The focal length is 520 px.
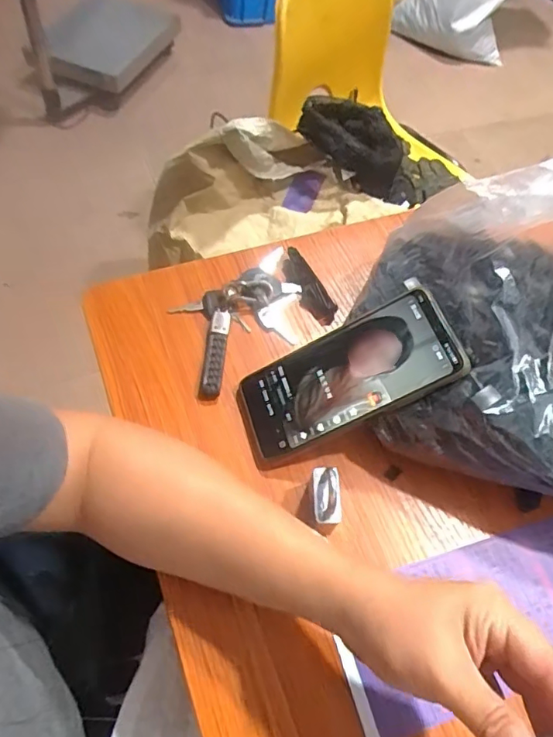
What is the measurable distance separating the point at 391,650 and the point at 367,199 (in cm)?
79.0

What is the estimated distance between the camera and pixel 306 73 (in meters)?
0.983

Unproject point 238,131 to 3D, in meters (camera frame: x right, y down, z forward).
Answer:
(-0.055, -0.342, 0.750)

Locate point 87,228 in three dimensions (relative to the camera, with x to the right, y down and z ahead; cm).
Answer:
(-51.5, -38.2, 142.3)

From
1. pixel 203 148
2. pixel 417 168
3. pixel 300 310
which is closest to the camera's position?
pixel 300 310

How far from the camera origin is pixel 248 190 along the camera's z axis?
2.915 feet

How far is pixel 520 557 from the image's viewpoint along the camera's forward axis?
0.388 meters

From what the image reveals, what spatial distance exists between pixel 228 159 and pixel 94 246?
2.392 ft

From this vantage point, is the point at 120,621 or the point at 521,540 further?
the point at 120,621

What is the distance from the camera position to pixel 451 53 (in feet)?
6.001

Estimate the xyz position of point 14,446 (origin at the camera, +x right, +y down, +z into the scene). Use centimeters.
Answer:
(-14.2, 4.2, 28.2)

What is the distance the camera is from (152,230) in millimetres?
908

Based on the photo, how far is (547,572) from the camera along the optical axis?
384mm

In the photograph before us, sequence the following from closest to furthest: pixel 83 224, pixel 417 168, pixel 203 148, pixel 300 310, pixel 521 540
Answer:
pixel 521 540 < pixel 300 310 < pixel 203 148 < pixel 417 168 < pixel 83 224

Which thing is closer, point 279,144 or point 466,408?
point 466,408

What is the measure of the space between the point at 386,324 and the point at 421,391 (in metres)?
0.059

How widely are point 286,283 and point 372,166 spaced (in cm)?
55.3

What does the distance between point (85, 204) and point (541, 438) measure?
137.8 centimetres

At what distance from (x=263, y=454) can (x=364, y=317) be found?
0.133 meters

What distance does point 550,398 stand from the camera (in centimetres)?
35.5

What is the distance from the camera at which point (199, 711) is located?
0.326 meters

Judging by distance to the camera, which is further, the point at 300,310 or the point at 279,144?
the point at 279,144

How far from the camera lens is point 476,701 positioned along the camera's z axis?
0.768ft
